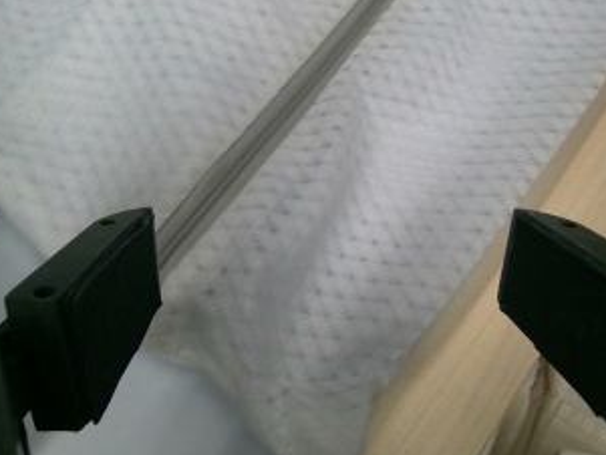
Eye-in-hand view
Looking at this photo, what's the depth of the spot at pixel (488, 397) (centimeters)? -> The spot at pixel (488, 397) sits about 15.0 centimeters away.
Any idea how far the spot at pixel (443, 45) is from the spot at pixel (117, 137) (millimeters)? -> My estimate is 119 millimeters.
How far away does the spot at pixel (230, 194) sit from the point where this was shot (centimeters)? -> Maybe 14.1 centimeters.
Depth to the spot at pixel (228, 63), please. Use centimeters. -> The camera is 15.2 centimeters from the spot at pixel (228, 63).
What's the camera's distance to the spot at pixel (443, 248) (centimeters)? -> 14.3 centimeters from the camera.
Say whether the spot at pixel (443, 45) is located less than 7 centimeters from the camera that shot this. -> no
